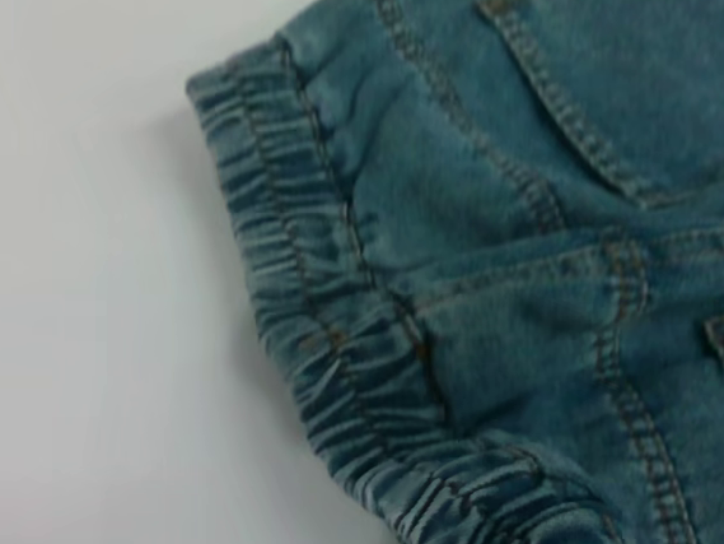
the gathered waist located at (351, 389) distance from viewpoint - 24.7 cm
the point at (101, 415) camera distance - 26.1 cm
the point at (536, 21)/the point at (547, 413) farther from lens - the point at (536, 21)
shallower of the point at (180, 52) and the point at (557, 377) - the point at (557, 377)
